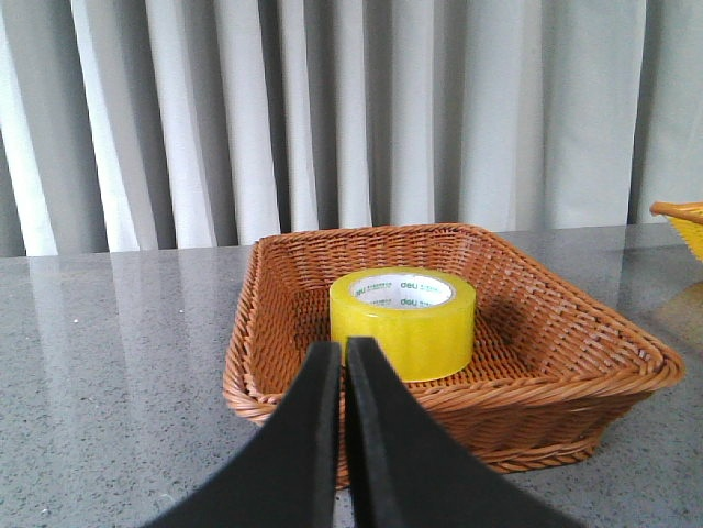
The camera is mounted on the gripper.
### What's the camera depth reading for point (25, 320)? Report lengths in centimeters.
52.7 centimetres.

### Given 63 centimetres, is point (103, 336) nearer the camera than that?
Yep.

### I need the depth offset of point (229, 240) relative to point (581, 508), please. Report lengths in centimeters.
50.9 centimetres.

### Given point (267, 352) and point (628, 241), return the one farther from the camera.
Point (628, 241).

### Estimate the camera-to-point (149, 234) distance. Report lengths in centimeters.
75.2 centimetres.

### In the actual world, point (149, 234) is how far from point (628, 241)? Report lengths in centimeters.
65.6 centimetres.

